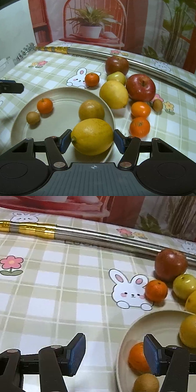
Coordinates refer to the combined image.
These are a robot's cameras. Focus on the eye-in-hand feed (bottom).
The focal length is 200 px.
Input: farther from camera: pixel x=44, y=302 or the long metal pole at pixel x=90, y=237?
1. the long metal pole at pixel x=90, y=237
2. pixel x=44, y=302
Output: 1.
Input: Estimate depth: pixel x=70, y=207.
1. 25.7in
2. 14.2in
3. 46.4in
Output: 1.
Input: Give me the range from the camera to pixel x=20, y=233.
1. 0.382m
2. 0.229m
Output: 1.
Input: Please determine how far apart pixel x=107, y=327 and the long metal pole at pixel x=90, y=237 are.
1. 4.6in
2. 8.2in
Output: 2.
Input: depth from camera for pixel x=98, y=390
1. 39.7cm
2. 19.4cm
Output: 2.
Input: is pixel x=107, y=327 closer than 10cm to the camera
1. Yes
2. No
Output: 2.
